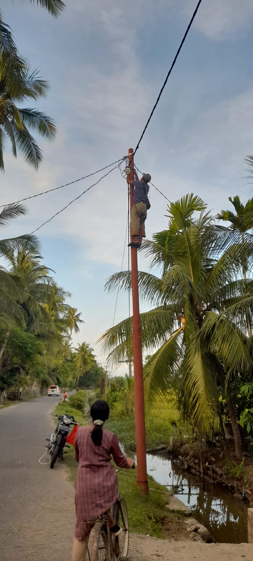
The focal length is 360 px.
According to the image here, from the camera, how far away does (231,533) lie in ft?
22.4

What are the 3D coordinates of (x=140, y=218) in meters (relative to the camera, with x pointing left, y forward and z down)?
(-0.28, 7.19, -1.23)

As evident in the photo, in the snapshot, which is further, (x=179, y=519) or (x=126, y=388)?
(x=126, y=388)

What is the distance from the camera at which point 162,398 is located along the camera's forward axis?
8.65 m

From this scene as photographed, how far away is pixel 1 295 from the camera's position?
1684 centimetres

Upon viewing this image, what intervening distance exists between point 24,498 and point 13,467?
2058mm

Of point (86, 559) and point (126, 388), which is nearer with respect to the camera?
point (86, 559)

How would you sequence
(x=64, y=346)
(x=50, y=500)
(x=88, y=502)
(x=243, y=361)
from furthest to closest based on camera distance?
(x=64, y=346)
(x=243, y=361)
(x=50, y=500)
(x=88, y=502)

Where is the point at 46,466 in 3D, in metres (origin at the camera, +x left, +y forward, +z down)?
(1.73, 7.84, 4.01)

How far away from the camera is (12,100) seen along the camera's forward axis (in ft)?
42.7

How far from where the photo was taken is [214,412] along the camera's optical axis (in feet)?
25.6

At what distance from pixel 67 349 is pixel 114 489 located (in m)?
54.2

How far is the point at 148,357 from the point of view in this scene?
9.91 meters

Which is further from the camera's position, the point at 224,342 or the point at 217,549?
the point at 224,342

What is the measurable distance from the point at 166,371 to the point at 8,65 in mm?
9083

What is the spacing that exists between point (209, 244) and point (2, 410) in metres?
16.4

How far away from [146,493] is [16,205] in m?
12.5

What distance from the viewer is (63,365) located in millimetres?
63375

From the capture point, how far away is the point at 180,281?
360 inches

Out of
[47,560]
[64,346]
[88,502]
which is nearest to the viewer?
[88,502]

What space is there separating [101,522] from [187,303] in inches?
277

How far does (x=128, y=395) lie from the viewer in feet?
28.1

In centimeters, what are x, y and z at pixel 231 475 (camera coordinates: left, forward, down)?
(-259, 902, 483)
